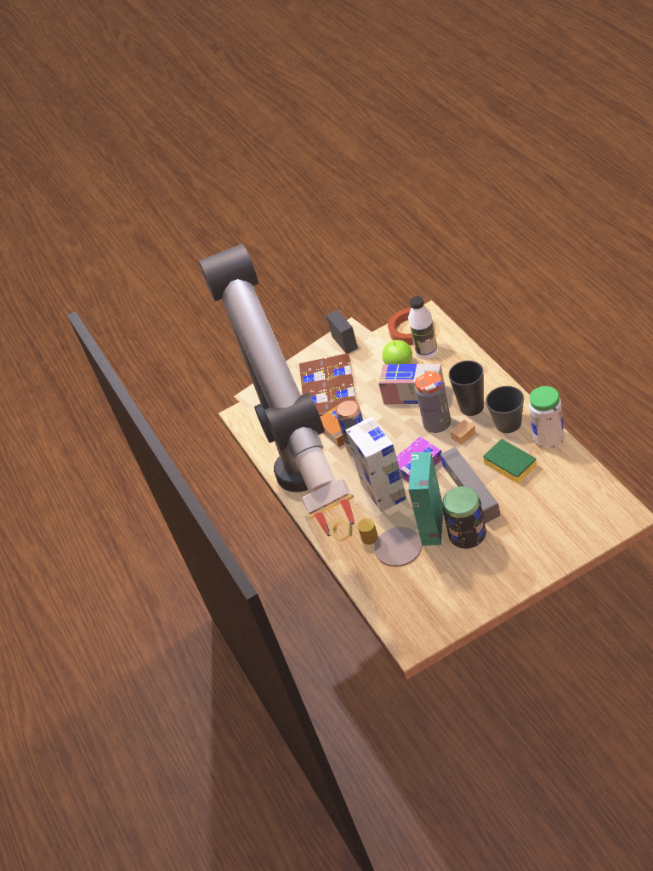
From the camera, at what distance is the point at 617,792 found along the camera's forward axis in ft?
9.232

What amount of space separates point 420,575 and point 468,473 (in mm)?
250

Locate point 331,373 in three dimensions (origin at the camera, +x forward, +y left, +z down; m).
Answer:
(2.925, -0.011, -0.145)

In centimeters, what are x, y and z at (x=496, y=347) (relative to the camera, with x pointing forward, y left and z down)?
(386.7, -53.1, -27.4)

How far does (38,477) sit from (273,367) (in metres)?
1.731

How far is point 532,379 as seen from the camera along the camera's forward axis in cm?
374.1

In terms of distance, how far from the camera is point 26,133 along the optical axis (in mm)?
5355

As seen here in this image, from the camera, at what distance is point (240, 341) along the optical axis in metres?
2.491

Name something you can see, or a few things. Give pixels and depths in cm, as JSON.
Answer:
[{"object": "jar", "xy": [463, 517], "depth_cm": 244.2}, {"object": "coaster", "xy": [398, 546], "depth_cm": 254.8}]

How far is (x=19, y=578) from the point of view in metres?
3.626

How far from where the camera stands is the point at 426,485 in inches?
94.93

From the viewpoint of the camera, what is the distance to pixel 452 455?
8.646 ft

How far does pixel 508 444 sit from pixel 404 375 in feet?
0.980

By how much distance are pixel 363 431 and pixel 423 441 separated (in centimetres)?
19.9

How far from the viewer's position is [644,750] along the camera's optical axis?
2869 millimetres

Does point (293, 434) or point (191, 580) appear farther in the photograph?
point (191, 580)

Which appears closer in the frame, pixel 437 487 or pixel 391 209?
pixel 437 487

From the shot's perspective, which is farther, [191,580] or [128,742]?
[191,580]
